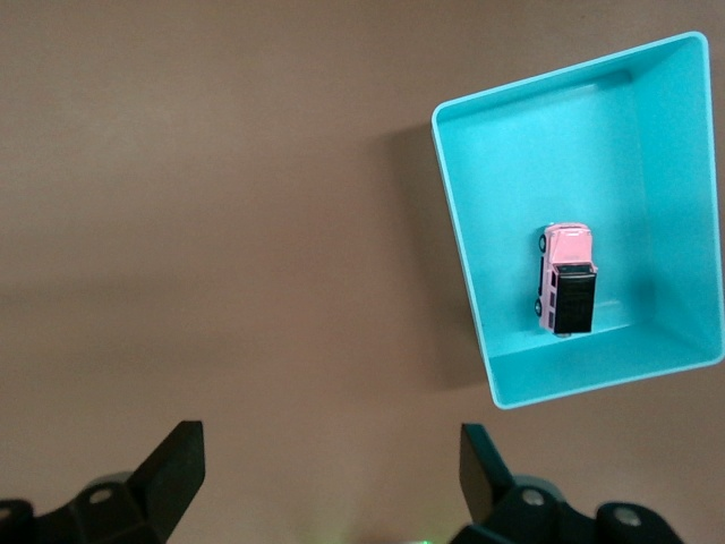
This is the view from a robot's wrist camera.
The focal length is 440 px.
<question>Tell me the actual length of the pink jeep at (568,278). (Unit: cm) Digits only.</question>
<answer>12.8</answer>
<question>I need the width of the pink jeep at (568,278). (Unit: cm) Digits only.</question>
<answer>6.1</answer>
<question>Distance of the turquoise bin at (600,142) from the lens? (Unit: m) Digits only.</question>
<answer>0.490</answer>
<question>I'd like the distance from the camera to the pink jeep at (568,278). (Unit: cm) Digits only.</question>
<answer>48.3</answer>
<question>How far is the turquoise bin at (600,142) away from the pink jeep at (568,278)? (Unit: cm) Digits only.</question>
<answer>15.9</answer>
